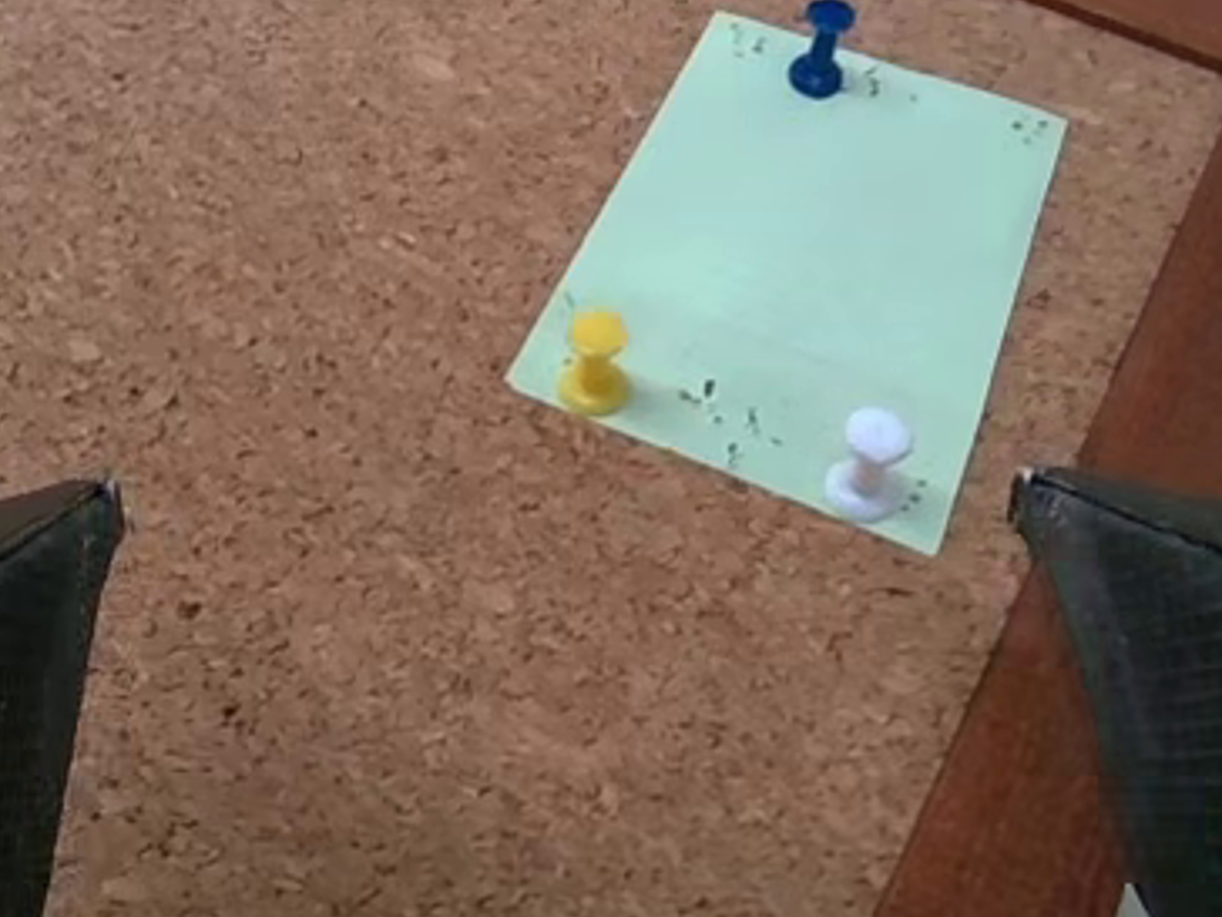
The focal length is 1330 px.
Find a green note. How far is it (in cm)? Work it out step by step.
Pixel: (807, 277)
Opposite edges: (615, 185), (1002, 340)
Size in pixels = √((1002 - 615)² + (340 - 185)²) = 417 px
Physical size ≈ 5.1 cm
Depth = focal length · physical size / size in pixels = 1330 · 5.1 / 417 = 16.3 cm
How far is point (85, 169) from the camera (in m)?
0.170
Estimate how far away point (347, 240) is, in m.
0.164
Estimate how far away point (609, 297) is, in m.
0.160
